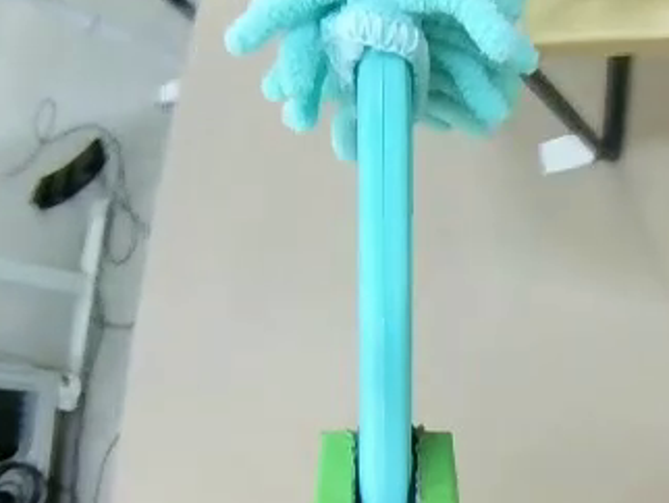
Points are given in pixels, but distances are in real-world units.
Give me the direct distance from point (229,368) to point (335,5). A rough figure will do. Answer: approximately 0.5 m
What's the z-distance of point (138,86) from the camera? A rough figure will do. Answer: approximately 2.2 m
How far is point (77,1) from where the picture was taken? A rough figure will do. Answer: approximately 2.5 m
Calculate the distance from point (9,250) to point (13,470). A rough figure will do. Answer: approximately 0.9 m
